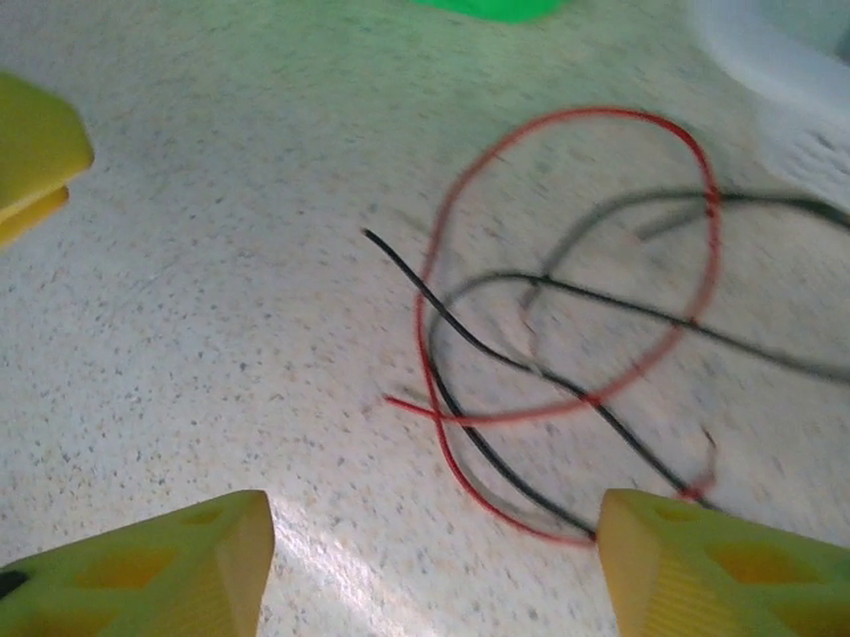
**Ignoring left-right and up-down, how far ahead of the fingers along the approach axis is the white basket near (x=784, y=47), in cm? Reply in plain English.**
Along the tool axis, the white basket near (x=784, y=47) sits beyond the tool tip by 6.6 cm.

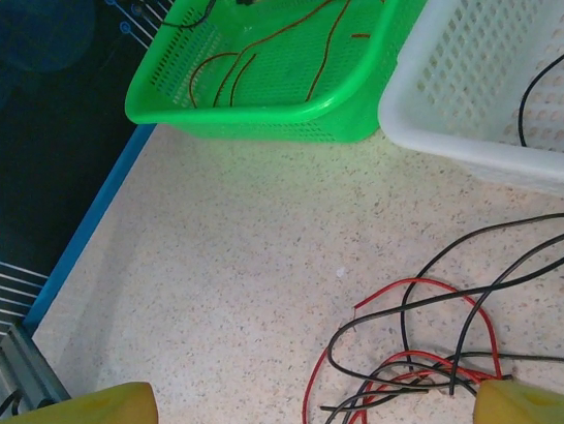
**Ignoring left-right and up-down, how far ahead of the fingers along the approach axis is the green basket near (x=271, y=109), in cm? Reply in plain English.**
Along the tool axis, the green basket near (x=271, y=109) sits beyond the tool tip by 29.8 cm.

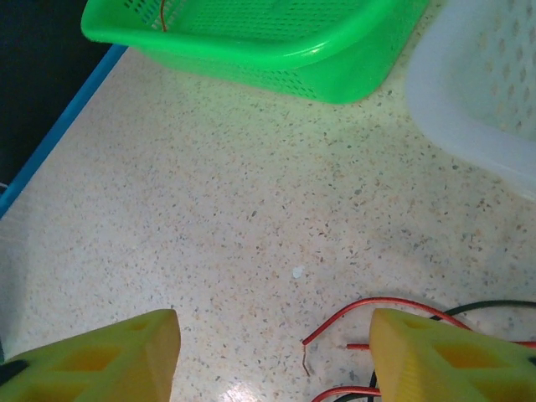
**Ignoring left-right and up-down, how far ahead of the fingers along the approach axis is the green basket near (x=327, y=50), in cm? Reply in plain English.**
Along the tool axis, the green basket near (x=327, y=50) sits beyond the tool tip by 11.8 cm.

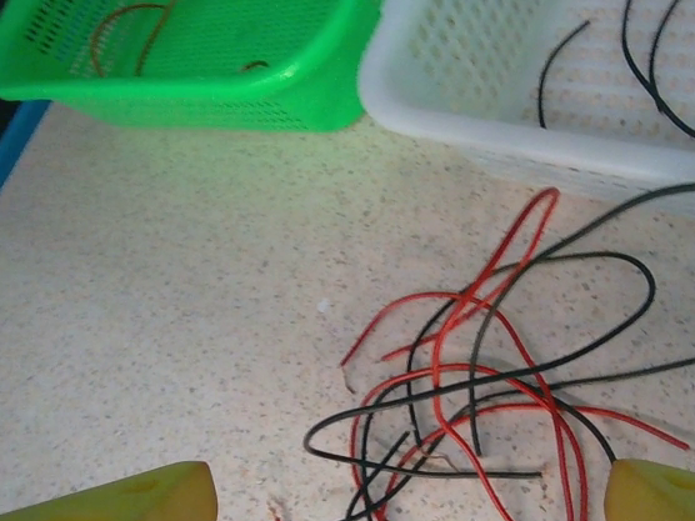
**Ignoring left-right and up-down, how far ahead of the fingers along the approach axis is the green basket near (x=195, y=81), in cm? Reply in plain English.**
Along the tool axis, the green basket near (x=195, y=81) sits beyond the tool tip by 25.7 cm.

